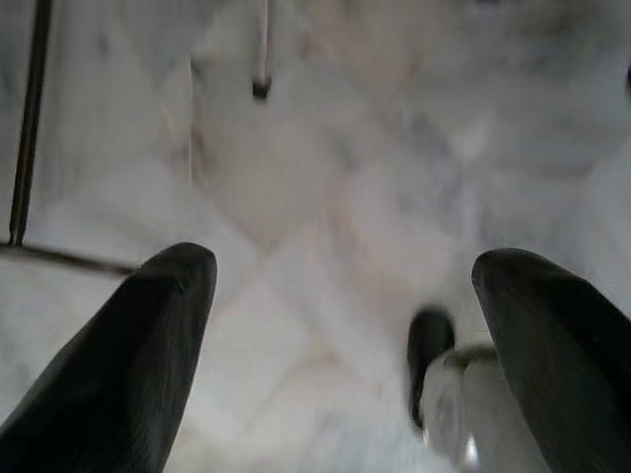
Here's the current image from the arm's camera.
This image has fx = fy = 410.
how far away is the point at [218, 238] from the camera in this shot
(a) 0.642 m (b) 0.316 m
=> (a)
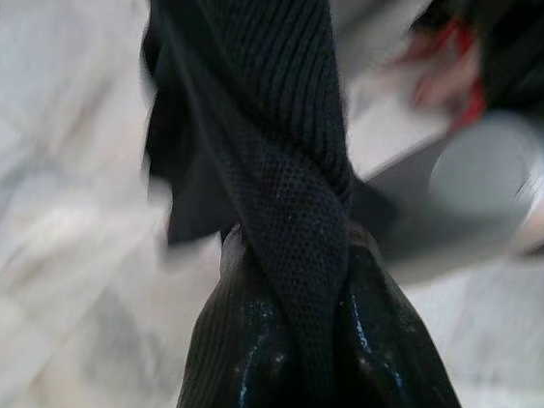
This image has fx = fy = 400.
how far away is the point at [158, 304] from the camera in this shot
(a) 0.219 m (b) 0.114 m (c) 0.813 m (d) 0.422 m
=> (c)
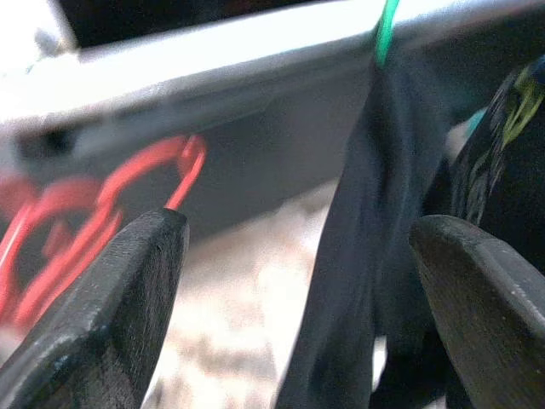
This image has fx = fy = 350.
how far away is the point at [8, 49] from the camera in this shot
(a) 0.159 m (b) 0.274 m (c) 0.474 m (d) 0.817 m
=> (d)
